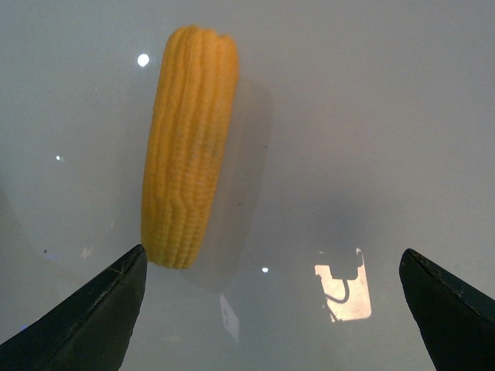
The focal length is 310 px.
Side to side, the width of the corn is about 4.6 cm.
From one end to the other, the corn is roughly 14.5 cm.
